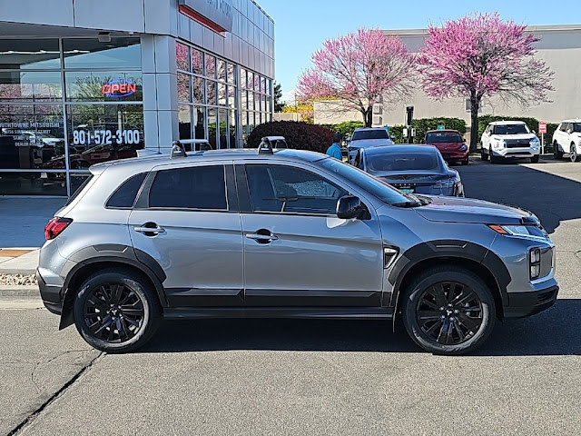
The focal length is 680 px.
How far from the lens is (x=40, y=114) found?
1583cm

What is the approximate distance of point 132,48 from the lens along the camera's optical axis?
1515 cm

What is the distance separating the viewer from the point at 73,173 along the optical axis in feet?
51.7

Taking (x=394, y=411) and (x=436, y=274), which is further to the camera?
(x=436, y=274)

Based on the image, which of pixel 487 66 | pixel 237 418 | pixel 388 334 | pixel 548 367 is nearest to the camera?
pixel 237 418

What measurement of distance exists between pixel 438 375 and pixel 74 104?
12586 mm

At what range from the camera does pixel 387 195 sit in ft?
19.2

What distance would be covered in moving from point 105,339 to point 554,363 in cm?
367

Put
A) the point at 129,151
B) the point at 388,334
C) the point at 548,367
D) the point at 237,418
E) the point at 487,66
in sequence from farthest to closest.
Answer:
1. the point at 487,66
2. the point at 129,151
3. the point at 388,334
4. the point at 548,367
5. the point at 237,418

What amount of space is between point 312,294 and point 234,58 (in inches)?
695

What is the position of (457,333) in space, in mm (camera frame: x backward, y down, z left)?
(-5555, 941, -1354)

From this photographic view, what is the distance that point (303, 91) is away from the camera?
146 feet

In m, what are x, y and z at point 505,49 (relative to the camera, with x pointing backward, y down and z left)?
(-36.41, -8.97, -11.44)

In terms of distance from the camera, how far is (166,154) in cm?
651

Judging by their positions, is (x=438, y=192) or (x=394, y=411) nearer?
(x=394, y=411)

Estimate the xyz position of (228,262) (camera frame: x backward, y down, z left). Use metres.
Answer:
(-5.64, 0.37, 0.51)

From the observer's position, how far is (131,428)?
4.34 meters

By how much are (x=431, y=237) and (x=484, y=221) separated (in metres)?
0.48

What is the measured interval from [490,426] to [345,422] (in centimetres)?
90

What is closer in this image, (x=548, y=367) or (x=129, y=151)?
(x=548, y=367)

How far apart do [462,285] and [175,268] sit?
2354 millimetres

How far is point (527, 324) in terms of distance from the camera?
6.33 m

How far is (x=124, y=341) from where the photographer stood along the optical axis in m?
5.84
